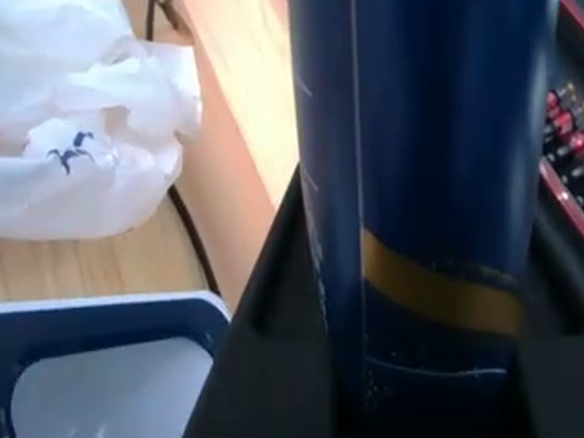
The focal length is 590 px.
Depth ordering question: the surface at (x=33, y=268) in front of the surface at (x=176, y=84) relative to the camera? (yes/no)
yes

